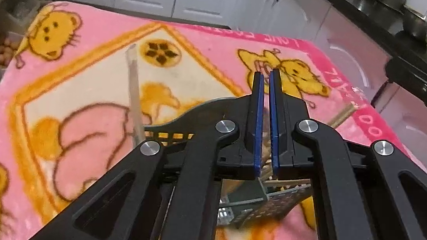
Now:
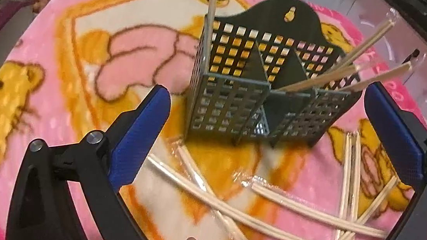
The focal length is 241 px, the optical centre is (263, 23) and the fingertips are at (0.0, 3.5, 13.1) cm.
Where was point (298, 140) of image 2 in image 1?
[265, 218]
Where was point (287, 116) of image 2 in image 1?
[250, 202]
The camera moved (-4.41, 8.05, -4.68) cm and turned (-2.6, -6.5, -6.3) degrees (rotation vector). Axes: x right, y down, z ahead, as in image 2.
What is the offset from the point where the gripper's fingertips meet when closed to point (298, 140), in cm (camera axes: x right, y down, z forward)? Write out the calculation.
In image 1: (265, 218)
Lens distortion: too large to triangulate
Depth ≈ 28.4 cm
Right of the camera ≈ 4.6 cm
Down from the camera ≈ 15.2 cm
Offset = (right, down, depth) - fingertips = (4.6, 15.2, 28.4) - (0.0, 3.5, 13.1) = (4.6, 11.7, 15.3) cm
Between the fingers? no
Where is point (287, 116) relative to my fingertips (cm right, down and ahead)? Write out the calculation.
In image 1: (250, 202)
Lens distortion: too large to triangulate
Depth ≈ 24.5 cm
Right of the camera ≈ 2.5 cm
Down from the camera ≈ 10.1 cm
Offset = (right, down, depth) - fingertips = (2.5, 10.1, 24.5) - (0.0, 3.5, 13.1) = (2.5, 6.6, 11.4) cm
Between the fingers? no
